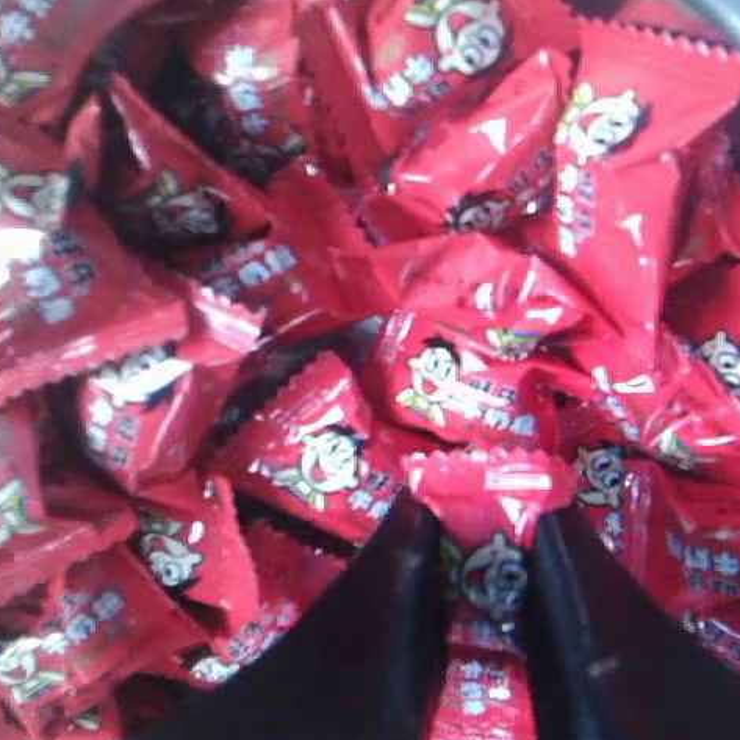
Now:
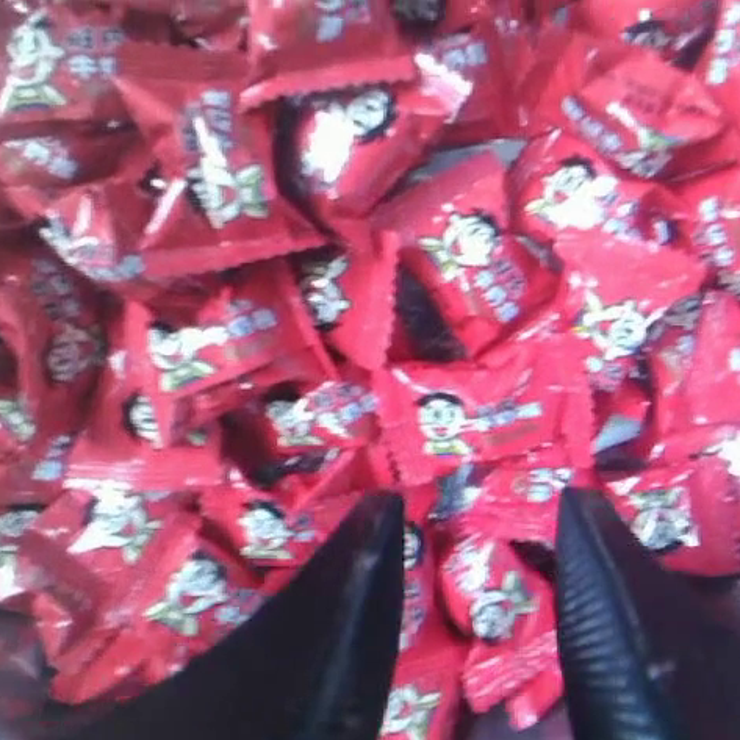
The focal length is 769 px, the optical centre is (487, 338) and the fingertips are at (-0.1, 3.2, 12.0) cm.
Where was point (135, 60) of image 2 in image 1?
out of view
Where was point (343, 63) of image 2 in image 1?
[92, 336]
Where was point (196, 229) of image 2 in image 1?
out of view
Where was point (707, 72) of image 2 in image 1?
[557, 242]
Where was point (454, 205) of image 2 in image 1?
[301, 427]
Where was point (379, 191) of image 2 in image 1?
[190, 447]
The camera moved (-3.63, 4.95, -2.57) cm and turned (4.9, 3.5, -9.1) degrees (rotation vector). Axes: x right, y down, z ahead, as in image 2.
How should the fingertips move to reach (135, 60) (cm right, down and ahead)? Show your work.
Match in image 1: out of view, so can't triangulate
Depth by eye ≈ 13.0 cm
Right of the camera = (x − centre x) × depth ÷ focal length = (135 − 487) × 13.0 ÷ 769 = -6.0 cm
Down from the camera = (y − centre y) × depth ÷ focal length = (60 − 338) × 13.0 ÷ 769 = -4.7 cm
From the fingertips = (right, down, depth) − fingertips = (-6.0, -4.7, 13.0) − (-0.1, 3.2, 12.0) = (-5.9, -7.9, 1.0) cm
If I closed now, would that point be between the fingertips? no
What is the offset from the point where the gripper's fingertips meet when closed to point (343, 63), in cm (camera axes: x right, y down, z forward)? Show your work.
Match in image 1: (92, 336)
Lens distortion: small
Corrected for the turn = (92, 336) rotated by (-4.9, -3.5, 9.1) degrees = (31, 334)
Parallax in x = 31 − 343 = -312 px
Pixels from centre = 31 − 487 = -456 px
Depth = (focal length × move right − pixels from centre × move ahead) ÷ parallax = (769 × (-3.63) − (-456) × (-2.57)) ÷ (-312) = (-2791.47 − 1171.92) ÷ (-312) = -3963.39 ÷ (-312) = 12.7 cm
Right of the camera = (x − centre x) × depth ÷ focal length = (343 − 487) × 12.7 ÷ 769 = -2.4 cm
Down from the camera = (y − centre y) × depth ÷ focal length = (63 − 338) × 12.7 ÷ 769 = -4.5 cm
From the fingertips = (right, down, depth) − fingertips = (-2.4, -4.5, 12.7) − (-0.1, 3.2, 12.0) = (-2.3, -7.7, 0.7) cm
If I closed now, would that point be between the fingertips? no
